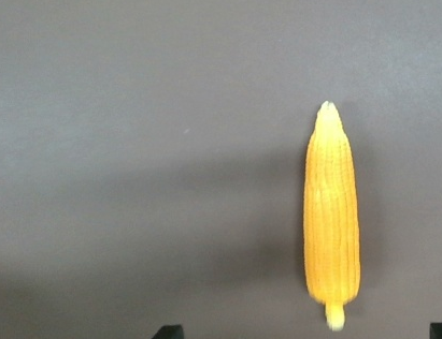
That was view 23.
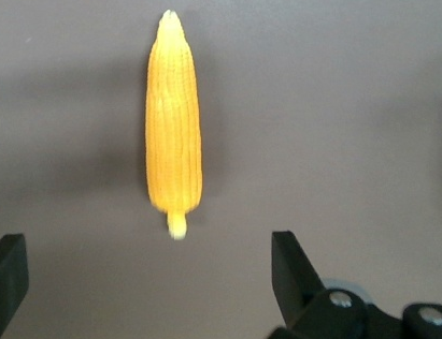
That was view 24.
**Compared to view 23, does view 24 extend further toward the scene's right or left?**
right

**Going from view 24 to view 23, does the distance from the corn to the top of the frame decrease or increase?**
increase

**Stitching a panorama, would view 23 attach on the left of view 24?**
yes

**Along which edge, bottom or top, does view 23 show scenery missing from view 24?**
top

